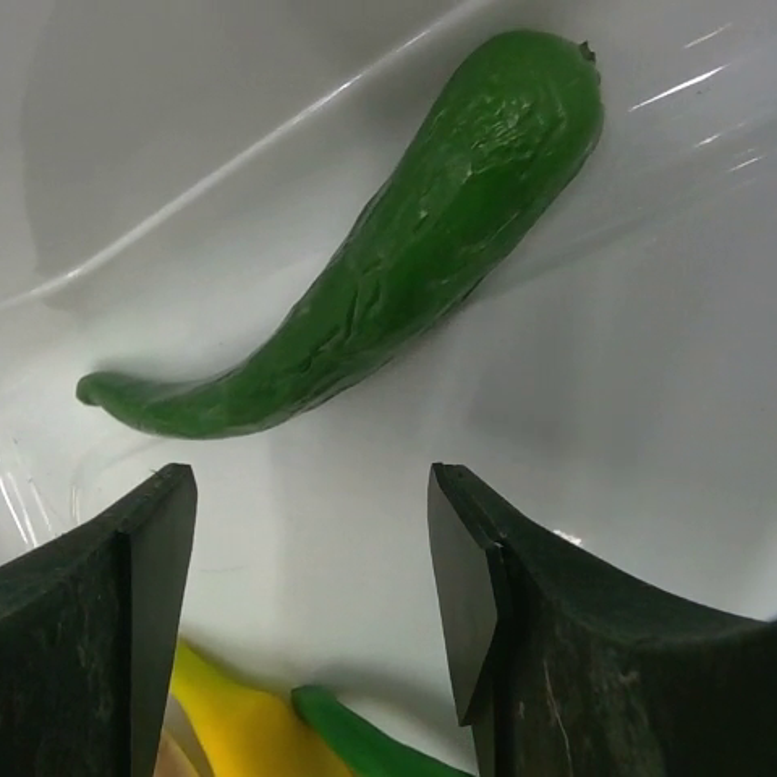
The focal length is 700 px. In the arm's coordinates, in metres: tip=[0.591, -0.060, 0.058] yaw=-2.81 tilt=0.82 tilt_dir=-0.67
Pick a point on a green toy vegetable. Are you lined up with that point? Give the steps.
Green toy vegetable: pixel (499, 149)
Going straight down, the gripper lands at: (381, 442)
Gap right in the picture ≈ 0.037 m
Gap up in the picture ≈ 0.064 m
Picture right, in the arm's axes = (cos(yaw), sin(yaw)) = (cos(-2.81), sin(-2.81)) = (-0.946, -0.326)
Picture up, in the arm's axes = (-sin(yaw), cos(yaw)) = (0.326, -0.946)
Move = gap right × picture right + gap up × picture up = 0.037 × (-0.946, -0.326) + 0.064 × (0.326, -0.946) = (-0.014, -0.073) m
Goal = tip + move = (0.591, -0.060) + (-0.014, -0.073) = (0.577, -0.133) m
Length of the move = √((-0.014)² + (-0.073)²) = 0.074 m
Lined up (within 0.02 m)? 0.074 ≥ 0.02, so no
